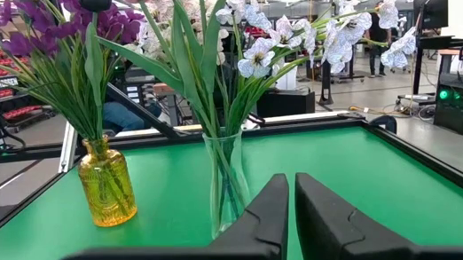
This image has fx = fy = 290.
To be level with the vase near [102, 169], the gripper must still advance 27 cm.
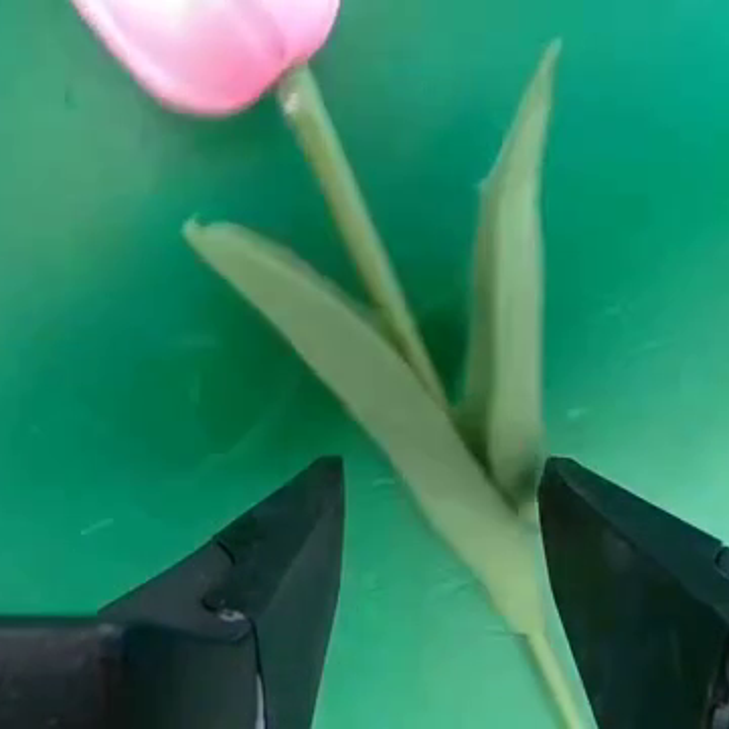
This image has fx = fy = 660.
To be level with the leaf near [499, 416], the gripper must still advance 1 cm.
